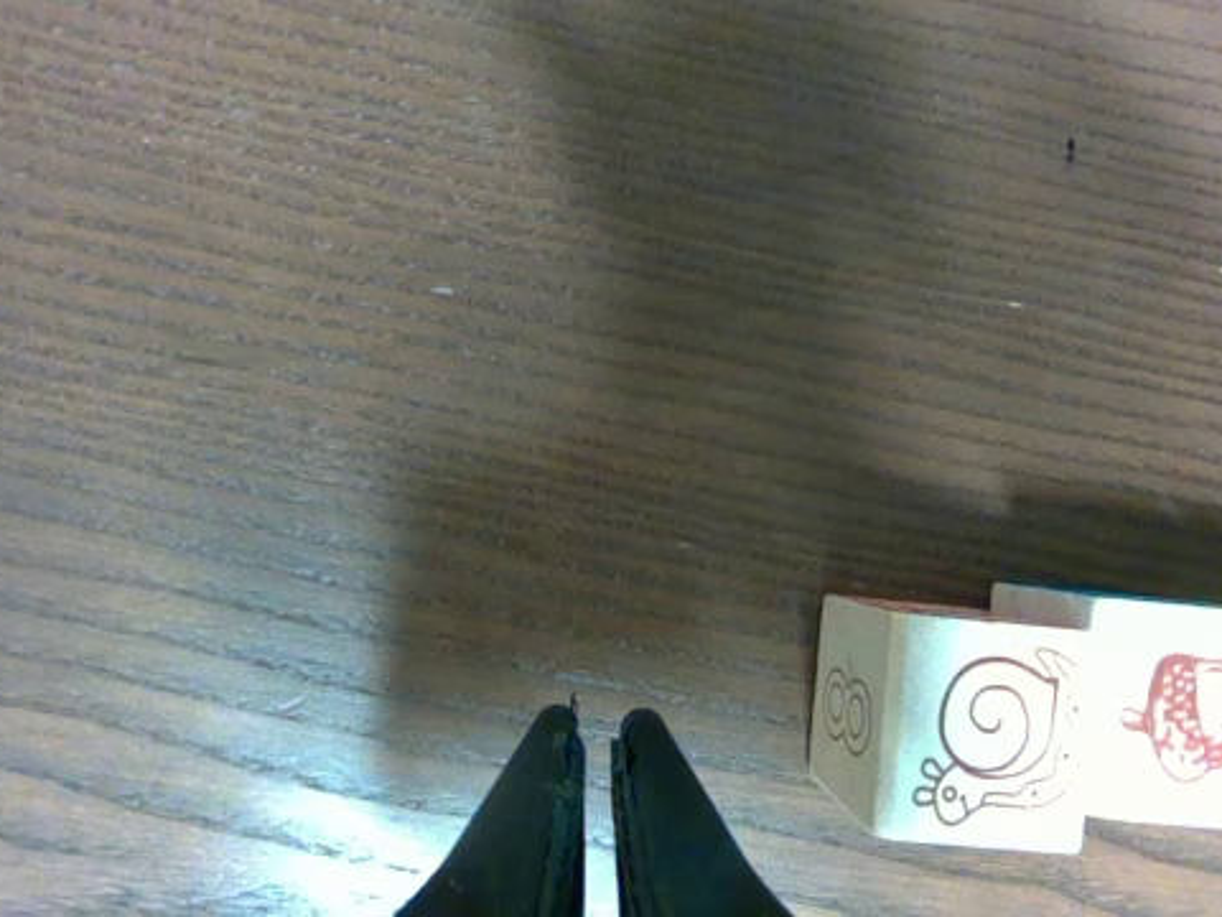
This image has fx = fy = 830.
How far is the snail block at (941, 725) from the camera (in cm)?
11.8
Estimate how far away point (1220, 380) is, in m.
0.153
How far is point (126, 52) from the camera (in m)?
0.135
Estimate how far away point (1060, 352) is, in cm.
15.0
